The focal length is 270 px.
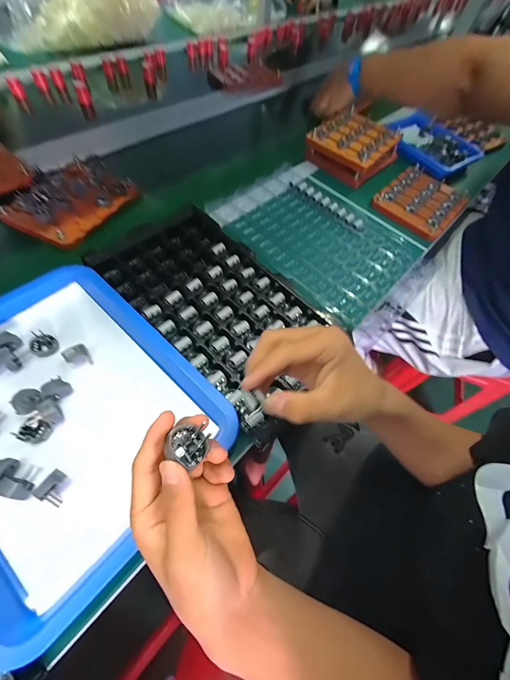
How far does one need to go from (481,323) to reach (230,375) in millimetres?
547

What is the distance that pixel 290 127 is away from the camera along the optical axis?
2.813ft

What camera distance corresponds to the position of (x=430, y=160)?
0.634 metres

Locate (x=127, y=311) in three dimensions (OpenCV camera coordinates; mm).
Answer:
(-168, -38, 362)

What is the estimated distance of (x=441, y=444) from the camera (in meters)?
0.283

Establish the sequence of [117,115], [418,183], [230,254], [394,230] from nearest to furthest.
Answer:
[230,254]
[394,230]
[418,183]
[117,115]

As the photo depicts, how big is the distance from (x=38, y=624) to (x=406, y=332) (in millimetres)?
698

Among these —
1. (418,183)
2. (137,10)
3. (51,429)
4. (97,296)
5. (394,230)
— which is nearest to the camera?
(51,429)

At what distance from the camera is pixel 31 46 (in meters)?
0.780

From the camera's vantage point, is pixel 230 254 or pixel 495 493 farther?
pixel 230 254

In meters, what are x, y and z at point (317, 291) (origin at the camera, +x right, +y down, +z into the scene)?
(0.098, -0.076, 0.430)

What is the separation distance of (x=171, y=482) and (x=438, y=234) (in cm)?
60.9

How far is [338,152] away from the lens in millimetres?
562

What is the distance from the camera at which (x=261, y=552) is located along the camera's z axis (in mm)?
389

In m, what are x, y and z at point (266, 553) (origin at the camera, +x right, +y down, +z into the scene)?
(0.016, 0.301, 0.387)

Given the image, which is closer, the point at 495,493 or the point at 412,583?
the point at 495,493

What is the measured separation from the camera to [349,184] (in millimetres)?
592

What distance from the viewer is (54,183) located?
19.89 inches

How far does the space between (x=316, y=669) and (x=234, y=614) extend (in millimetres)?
90

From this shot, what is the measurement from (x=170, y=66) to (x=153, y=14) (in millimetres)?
148

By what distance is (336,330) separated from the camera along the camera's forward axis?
211mm

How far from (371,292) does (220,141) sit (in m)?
0.925

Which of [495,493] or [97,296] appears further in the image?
[97,296]
